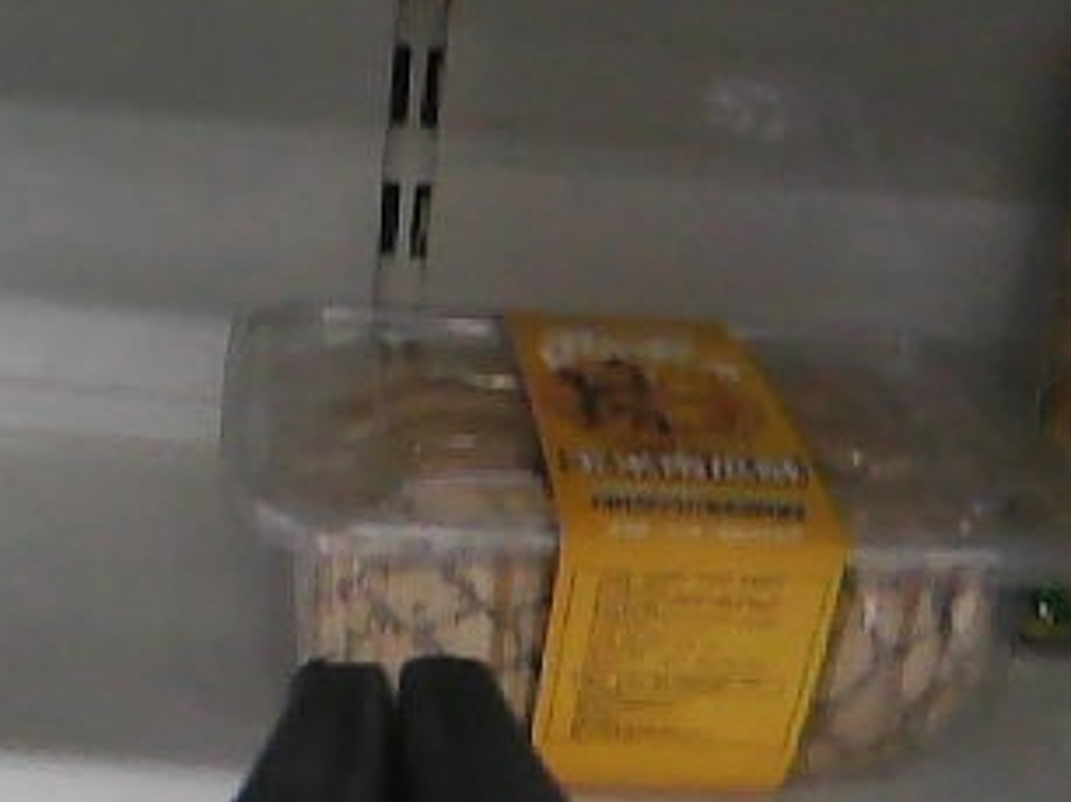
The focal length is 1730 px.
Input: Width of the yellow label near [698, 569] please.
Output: 7.0 centimeters, roughly.
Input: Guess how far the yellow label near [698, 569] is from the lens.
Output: Maybe 42.8 centimeters.
